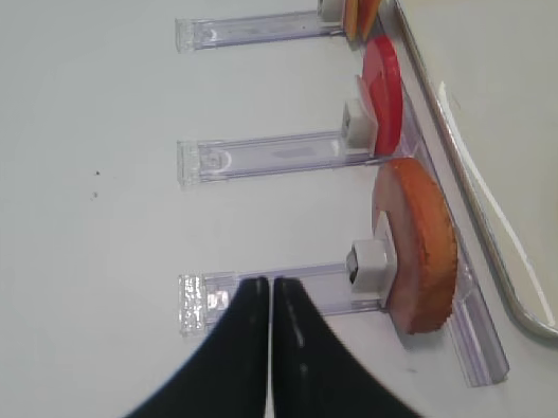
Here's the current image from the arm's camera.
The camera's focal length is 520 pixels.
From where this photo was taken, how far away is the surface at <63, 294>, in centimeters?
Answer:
33.7 centimeters
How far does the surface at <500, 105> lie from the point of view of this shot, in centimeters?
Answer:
41.8 centimeters
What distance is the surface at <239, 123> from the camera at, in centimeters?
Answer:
41.4 centimeters
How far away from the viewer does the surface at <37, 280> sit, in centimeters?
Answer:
34.3 centimeters
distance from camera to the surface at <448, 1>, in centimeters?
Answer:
49.1 centimeters
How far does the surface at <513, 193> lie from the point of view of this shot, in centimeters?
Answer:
37.3 centimeters
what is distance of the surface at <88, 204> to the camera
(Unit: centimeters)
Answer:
37.4 centimeters
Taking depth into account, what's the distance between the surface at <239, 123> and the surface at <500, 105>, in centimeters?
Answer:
20.9 centimeters
